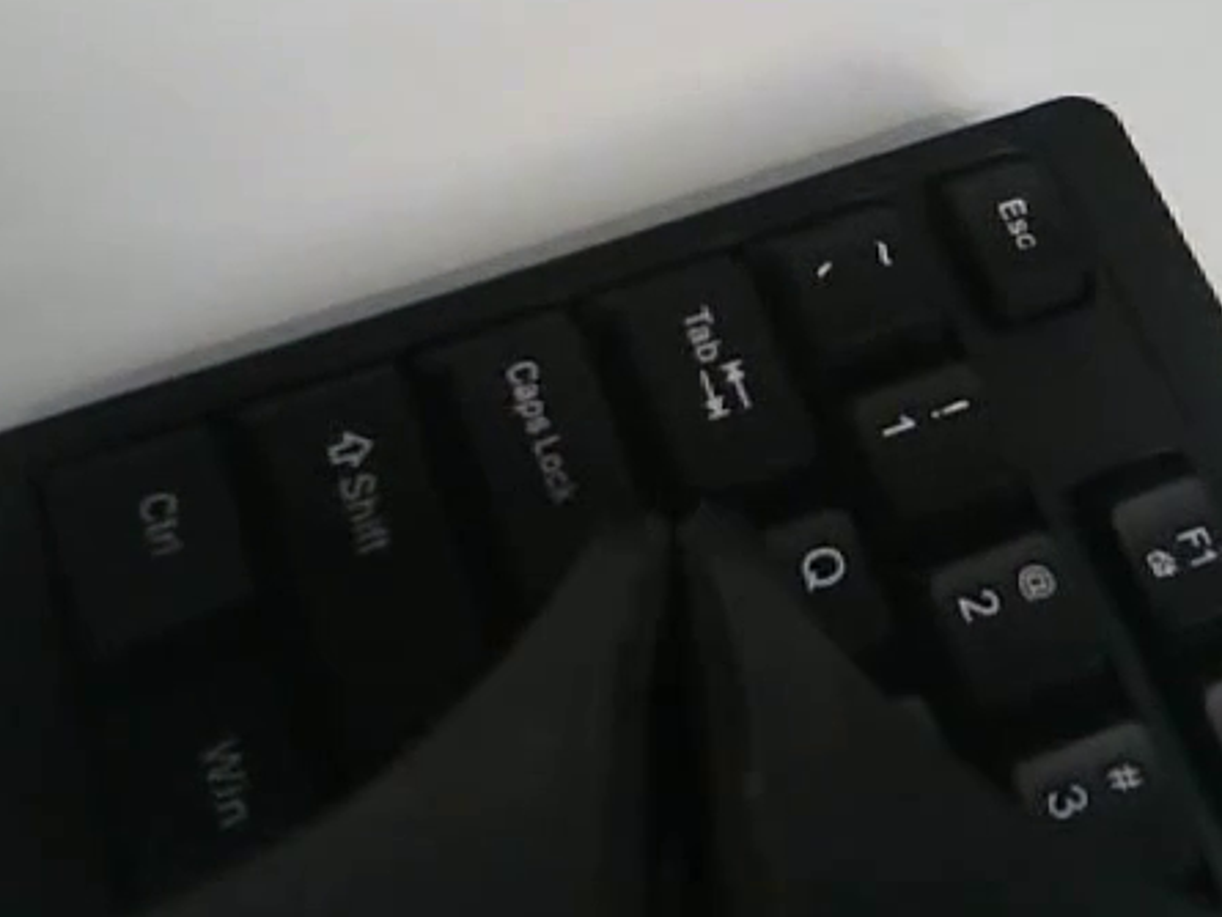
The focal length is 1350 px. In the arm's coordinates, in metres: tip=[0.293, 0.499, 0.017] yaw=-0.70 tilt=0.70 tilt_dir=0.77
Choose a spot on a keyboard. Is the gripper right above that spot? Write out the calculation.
Keyboard: pixel (352, 492)
Where the gripper would land: (639, 696)
Offset right in the image ≈ -0.031 m
Offset up in the image ≈ 0.018 m
Image right, in the arm's axes = (cos(yaw), sin(yaw)) = (cos(-0.70), sin(-0.70)) = (0.765, -0.644)
Image up, in the arm's axes = (-sin(yaw), cos(yaw)) = (0.644, 0.765)
Move = offset right × image right + offset up × image up = -0.031 × (0.765, -0.644) + 0.018 × (0.644, 0.765) = (-0.012, 0.034) m
Goal = tip + move = (0.293, 0.499) + (-0.012, 0.034) = (0.281, 0.533) m
Length of the move = √((-0.012)² + 0.034²) = 0.036 m
Lined up (within 0.02 m)? 0.036 ≥ 0.02, so no
